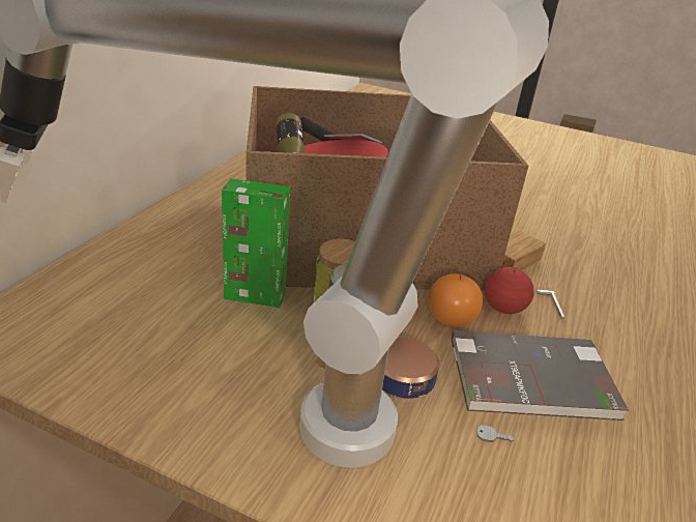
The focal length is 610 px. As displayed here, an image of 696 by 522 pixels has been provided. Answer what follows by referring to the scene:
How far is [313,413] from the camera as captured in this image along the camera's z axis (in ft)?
2.254

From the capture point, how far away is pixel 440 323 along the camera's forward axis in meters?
0.907

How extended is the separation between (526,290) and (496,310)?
0.186 ft

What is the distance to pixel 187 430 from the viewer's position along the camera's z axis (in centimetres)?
69.5

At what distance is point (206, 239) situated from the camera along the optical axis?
1.045 meters

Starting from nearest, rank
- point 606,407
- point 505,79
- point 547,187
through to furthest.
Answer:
1. point 505,79
2. point 606,407
3. point 547,187

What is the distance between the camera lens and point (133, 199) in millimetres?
1094

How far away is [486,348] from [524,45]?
0.508 metres

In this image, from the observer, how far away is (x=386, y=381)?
2.496 ft

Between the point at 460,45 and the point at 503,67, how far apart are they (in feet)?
0.110

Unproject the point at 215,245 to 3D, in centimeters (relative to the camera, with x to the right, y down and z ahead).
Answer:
(-22.3, -2.5, 103.1)

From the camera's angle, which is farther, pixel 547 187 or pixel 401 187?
pixel 547 187

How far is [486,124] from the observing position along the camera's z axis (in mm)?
471

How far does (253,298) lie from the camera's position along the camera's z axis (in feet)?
2.952

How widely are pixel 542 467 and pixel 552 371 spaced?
0.503 ft

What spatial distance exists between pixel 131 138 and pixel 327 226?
404mm

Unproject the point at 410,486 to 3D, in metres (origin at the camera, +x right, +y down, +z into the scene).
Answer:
(0.067, 0.243, 0.659)

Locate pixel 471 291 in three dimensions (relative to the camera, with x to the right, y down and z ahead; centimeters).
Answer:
(17.5, 4.3, 86.7)

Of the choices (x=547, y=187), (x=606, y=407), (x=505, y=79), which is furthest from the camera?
(x=547, y=187)

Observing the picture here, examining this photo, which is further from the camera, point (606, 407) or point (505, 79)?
point (606, 407)

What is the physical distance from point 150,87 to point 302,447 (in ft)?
2.261

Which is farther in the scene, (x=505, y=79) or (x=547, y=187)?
(x=547, y=187)

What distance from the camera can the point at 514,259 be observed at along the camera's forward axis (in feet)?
3.328
